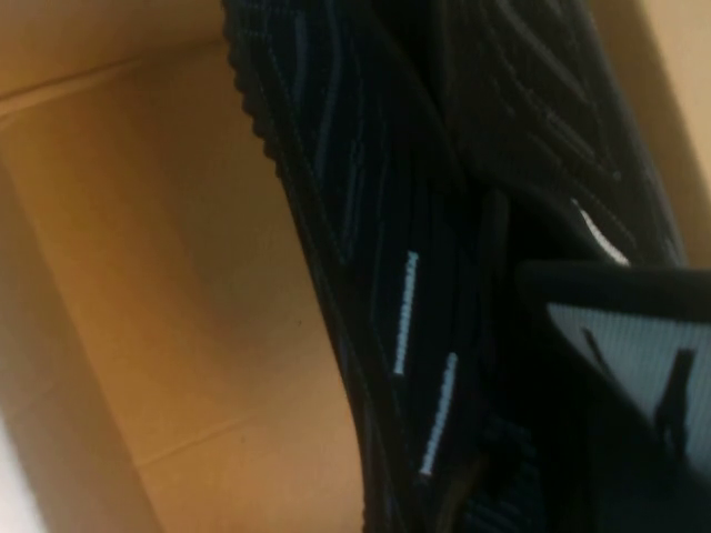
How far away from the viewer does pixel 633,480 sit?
Approx. 7.5cm
